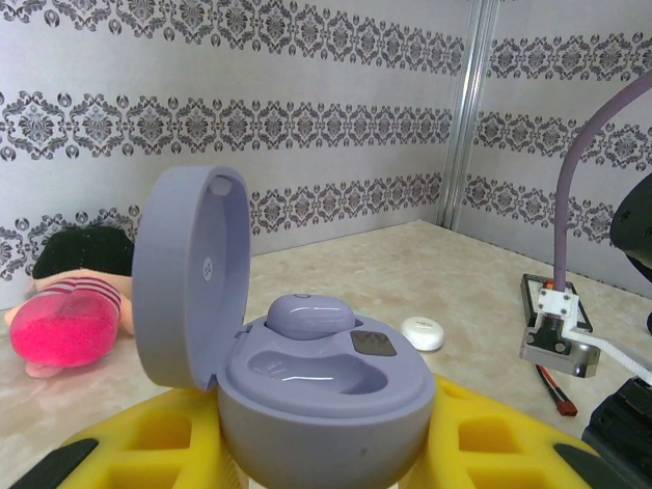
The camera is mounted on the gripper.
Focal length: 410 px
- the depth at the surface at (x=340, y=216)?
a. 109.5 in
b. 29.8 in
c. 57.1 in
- b
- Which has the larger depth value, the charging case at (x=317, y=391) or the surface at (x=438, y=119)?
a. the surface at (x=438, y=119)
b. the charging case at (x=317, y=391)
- a
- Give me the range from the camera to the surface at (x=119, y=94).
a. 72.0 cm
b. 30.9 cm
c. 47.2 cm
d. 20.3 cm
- c
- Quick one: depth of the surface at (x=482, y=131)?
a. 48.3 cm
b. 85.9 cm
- b
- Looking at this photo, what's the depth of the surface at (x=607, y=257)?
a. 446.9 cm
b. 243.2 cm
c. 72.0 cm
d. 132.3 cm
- c
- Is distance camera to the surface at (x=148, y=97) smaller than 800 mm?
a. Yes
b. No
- a
